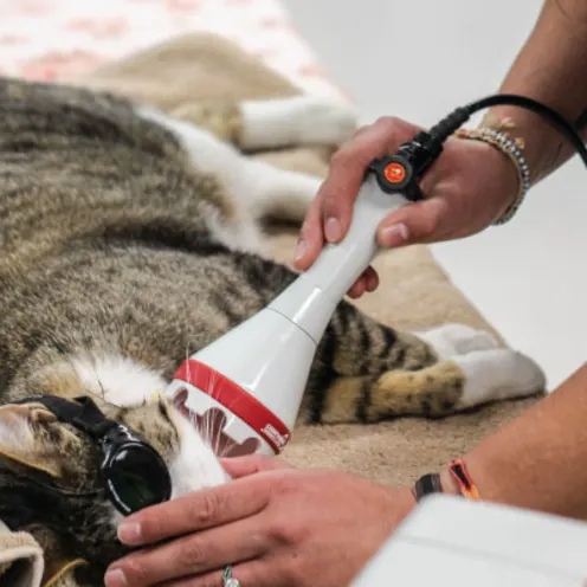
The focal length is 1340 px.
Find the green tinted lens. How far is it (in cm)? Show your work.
Location: (137, 478)
Endpoints: (122, 449), (152, 504)
Size in the image = √((152 − 122)² + (504 − 449)²) = 63 px
Real size ≈ 3.4 cm
Depth = focal length × real size / size in the image = 1340 × 3.4 / 63 = 72.3 cm
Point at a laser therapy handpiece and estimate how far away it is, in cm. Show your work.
Location: (295, 320)
Endpoints: (205, 426), (430, 135)
Size in the image = √((430 − 205)² + (426 − 135)²) = 368 px
Real size ≈ 21.9 cm
Depth = focal length × real size / size in the image = 1340 × 21.9 / 368 = 79.7 cm
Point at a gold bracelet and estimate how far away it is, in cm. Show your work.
Location: (510, 154)
Endpoints: (489, 127), (522, 201)
Size in the image = √((522 − 489)² + (201 − 127)²) = 81 px
Real size ≈ 5.8 cm
Depth = focal length × real size / size in the image = 1340 × 5.8 / 81 = 96.0 cm
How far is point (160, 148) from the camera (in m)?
1.233
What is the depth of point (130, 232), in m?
1.075
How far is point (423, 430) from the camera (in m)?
0.957
